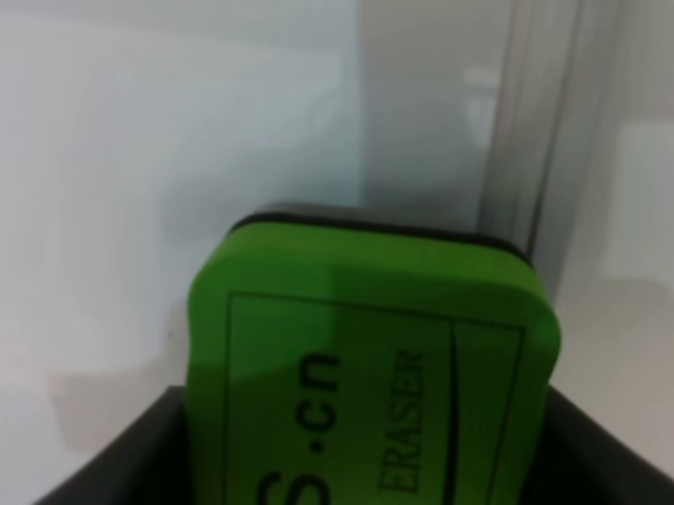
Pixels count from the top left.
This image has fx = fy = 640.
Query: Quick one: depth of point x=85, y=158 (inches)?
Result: 5.3 inches
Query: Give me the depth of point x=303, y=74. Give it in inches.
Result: 4.9 inches
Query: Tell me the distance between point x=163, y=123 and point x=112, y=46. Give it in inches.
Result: 0.7 inches
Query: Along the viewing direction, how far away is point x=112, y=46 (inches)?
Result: 4.9 inches
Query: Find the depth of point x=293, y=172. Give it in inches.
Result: 5.2 inches
